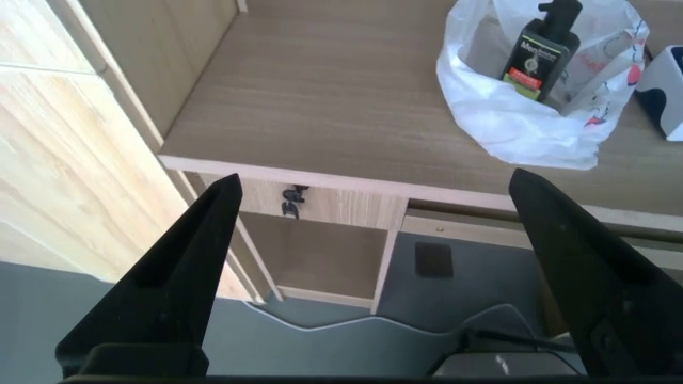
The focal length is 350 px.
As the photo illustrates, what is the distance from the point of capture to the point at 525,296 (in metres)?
1.06

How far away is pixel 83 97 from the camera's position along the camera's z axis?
1.213 ft

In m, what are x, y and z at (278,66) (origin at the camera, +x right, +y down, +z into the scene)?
(-0.098, -0.201, 0.524)

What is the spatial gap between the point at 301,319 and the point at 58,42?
888mm

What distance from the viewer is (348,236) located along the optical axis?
103.7 cm

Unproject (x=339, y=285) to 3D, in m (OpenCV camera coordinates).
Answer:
(-0.008, 0.234, 0.957)

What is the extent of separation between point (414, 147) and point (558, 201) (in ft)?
1.13

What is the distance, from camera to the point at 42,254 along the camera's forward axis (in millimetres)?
915

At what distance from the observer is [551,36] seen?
0.40 meters

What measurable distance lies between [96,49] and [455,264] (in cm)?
105.2

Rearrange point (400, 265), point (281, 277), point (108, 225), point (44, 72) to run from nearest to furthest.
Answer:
1. point (44, 72)
2. point (108, 225)
3. point (281, 277)
4. point (400, 265)

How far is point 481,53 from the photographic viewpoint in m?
0.51

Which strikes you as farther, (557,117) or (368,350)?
(368,350)

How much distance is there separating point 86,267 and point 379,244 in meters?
0.79

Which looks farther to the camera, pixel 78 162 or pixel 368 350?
pixel 368 350

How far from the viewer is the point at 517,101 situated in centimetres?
38.9

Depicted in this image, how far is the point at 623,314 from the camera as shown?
0.08 m
